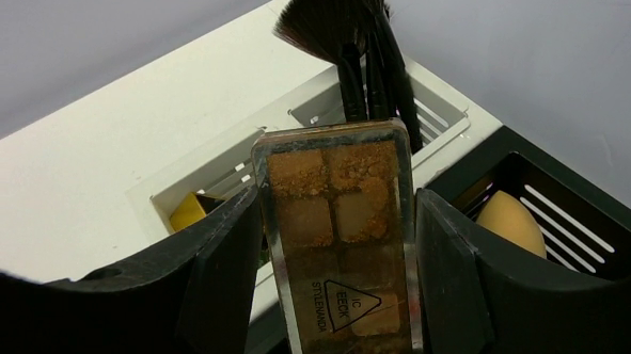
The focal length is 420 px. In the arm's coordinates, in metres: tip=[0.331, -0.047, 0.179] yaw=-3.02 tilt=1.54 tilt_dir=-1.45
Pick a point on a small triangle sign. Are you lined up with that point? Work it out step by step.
Small triangle sign: at (349, 305)
Where the gripper would land if lowered straight down: (338, 197)
Gap right in the picture: about 0.001 m
Gap up in the picture: about -0.032 m
Picture right, in the arm's axes = (cos(yaw), sin(yaw)) = (cos(-3.02), sin(-3.02)) = (-0.993, -0.121)
Picture up, in the arm's axes = (-sin(yaw), cos(yaw)) = (0.121, -0.993)
Move = gap right * picture right + gap up * picture up = 0.001 * (-0.993, -0.121) + (-0.032) * (0.121, -0.993) = (-0.005, 0.032) m
New position = tip + move = (0.331, -0.047) + (-0.005, 0.032) = (0.326, -0.015) m
Distance to move = sqrt((-0.005)^2 + 0.032^2) = 0.032 m
Lined up (within 0.02 m)? 0.032 >= 0.02, so no
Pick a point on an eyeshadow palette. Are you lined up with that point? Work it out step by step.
Eyeshadow palette: at (335, 183)
Where the gripper would land if lowered straight down: (338, 197)
Gap right in the picture: about 0.001 m
Gap up in the picture: about -0.006 m, after correcting for the viewing angle (in raw pixels, the point is above the landing spot)
Picture right, in the arm's axes = (cos(yaw), sin(yaw)) = (cos(-3.02), sin(-3.02)) = (-0.993, -0.121)
Picture up, in the arm's axes = (-sin(yaw), cos(yaw)) = (0.121, -0.993)
Move = gap right * picture right + gap up * picture up = 0.001 * (-0.993, -0.121) + (-0.006) * (0.121, -0.993) = (-0.002, 0.006) m
New position = tip + move = (0.331, -0.047) + (-0.002, 0.006) = (0.329, -0.041) m
Distance to move = sqrt((-0.002)^2 + 0.006^2) = 0.006 m
Lined up (within 0.02 m)? 0.006 < 0.02, so yes
